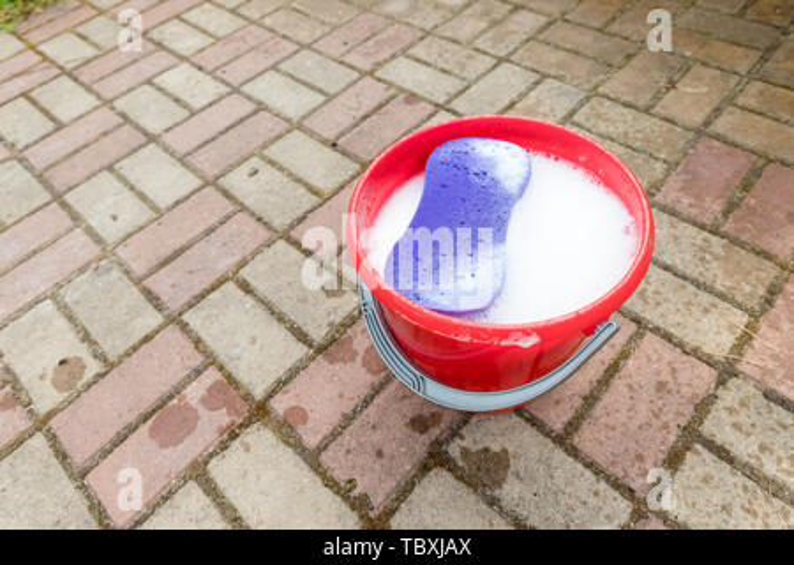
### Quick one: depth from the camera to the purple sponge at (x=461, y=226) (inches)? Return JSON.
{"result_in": 22.3}

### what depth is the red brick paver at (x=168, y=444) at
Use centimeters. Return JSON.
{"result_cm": 74.8}

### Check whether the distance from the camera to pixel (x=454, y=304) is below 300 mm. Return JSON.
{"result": false}

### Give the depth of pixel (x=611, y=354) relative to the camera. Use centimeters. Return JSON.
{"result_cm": 78.4}

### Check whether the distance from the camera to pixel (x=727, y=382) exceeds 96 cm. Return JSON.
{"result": false}

